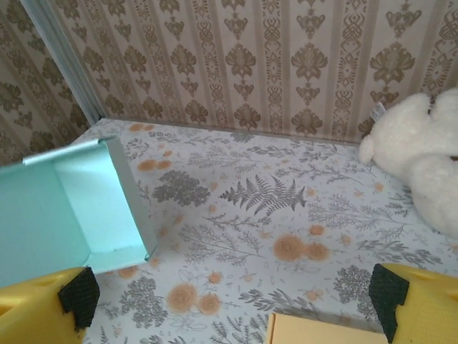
At what distance from the camera does the box seen at (74, 211) appear in cm?
36.0 centimetres
I'm aiming for the box seen at (74, 211): left or right from here?
left
